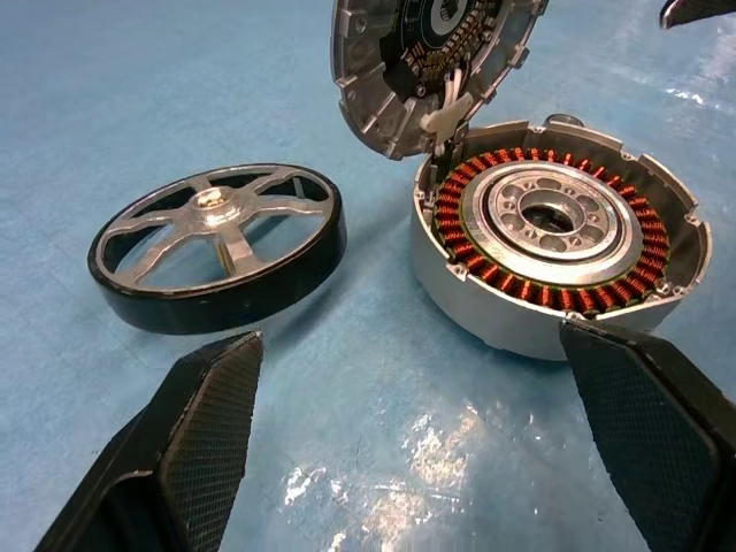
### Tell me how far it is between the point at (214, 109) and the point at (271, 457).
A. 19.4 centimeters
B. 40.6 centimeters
A

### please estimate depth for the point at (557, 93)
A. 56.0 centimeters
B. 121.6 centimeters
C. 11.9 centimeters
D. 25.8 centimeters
D

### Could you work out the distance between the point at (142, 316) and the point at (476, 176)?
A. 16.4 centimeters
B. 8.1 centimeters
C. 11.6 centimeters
C

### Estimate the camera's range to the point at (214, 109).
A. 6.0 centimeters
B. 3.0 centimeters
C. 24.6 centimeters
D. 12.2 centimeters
C

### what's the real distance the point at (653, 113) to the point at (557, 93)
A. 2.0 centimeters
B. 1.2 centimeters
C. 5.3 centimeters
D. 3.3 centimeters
C

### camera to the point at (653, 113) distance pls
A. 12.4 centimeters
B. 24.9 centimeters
B

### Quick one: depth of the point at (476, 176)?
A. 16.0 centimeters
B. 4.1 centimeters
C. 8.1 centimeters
A

